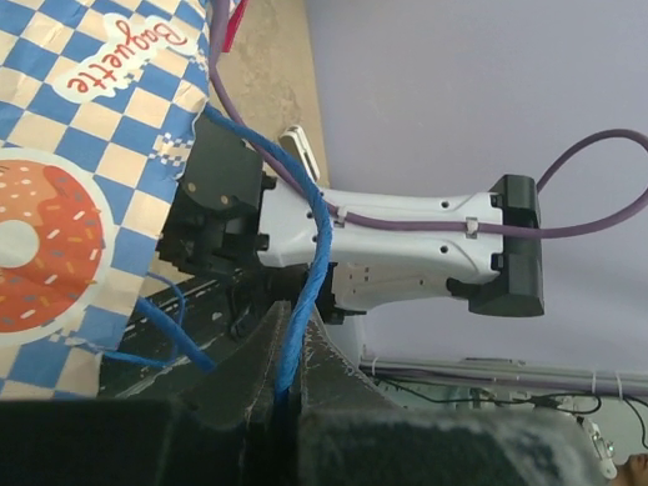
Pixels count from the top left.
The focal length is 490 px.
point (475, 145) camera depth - 32.2 in
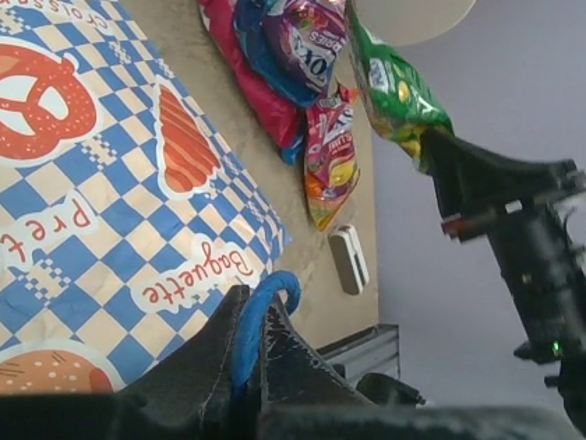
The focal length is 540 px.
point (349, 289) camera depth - 32.0 in
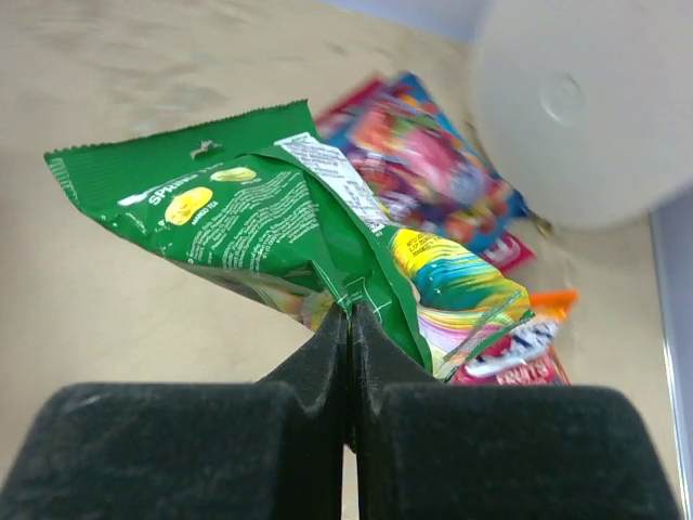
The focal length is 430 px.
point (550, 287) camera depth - 17.3 in
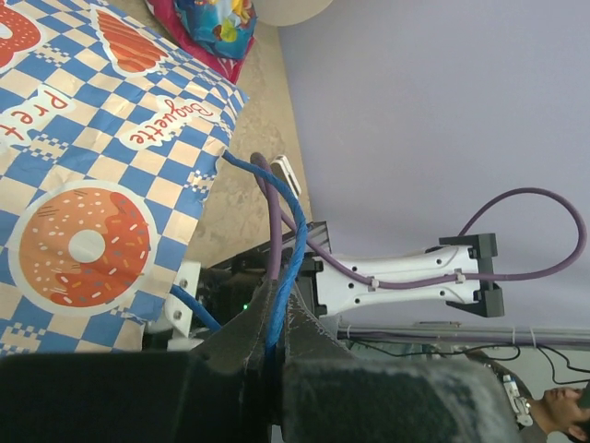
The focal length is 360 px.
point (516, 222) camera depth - 29.4 in
